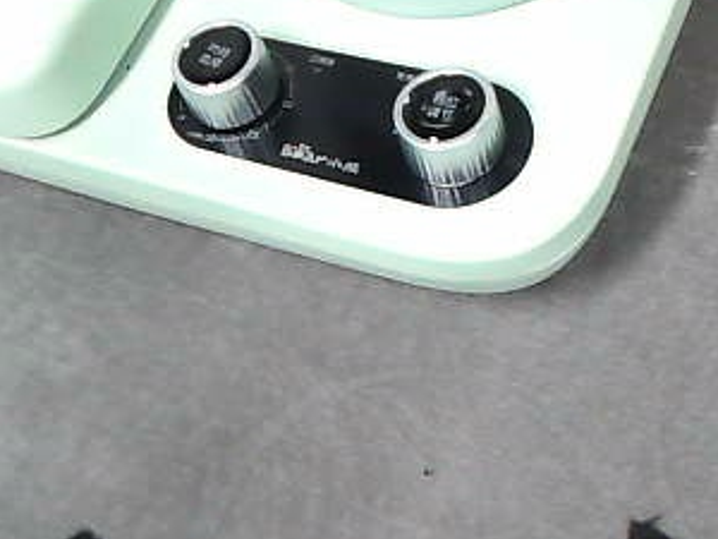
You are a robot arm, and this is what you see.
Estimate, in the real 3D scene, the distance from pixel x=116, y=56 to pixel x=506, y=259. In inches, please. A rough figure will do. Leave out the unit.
7
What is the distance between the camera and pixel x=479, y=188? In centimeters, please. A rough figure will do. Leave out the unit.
34
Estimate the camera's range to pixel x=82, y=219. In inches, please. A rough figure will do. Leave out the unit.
17
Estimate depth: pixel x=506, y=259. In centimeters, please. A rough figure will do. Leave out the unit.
33
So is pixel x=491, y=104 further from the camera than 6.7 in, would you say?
Yes
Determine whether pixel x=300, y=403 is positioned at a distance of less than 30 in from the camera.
Yes
